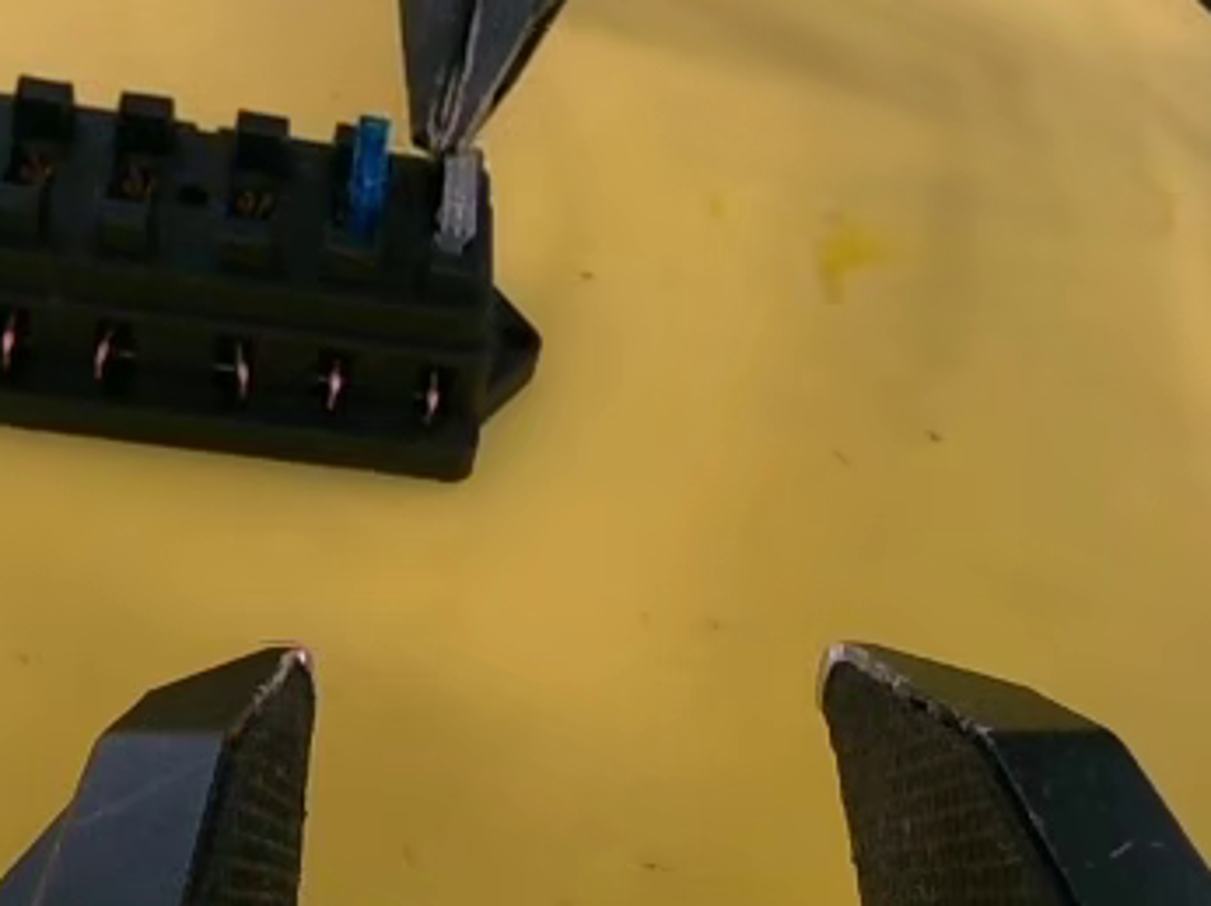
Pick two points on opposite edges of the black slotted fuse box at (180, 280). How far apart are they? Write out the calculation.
True size ≈ 4.7 cm
Edges: (158, 441), (201, 132)
Size in the image = √((201 - 158)² + (441 - 132)²) = 312 px
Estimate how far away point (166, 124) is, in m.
0.20
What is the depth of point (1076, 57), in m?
0.31
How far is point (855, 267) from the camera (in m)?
0.26
